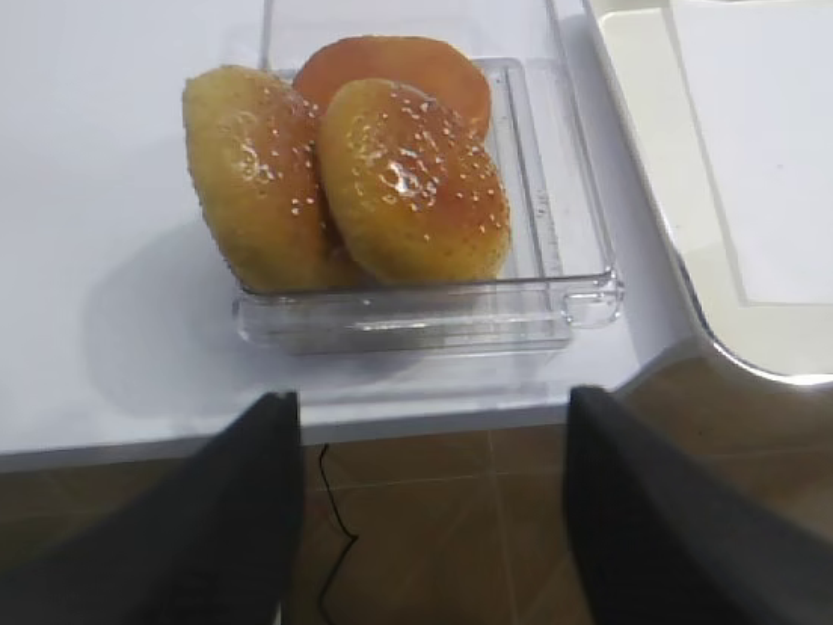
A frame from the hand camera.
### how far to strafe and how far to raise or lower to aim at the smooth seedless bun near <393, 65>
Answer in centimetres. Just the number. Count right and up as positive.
-1.4, +4.5

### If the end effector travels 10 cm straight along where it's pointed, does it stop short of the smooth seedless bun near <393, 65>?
Yes.

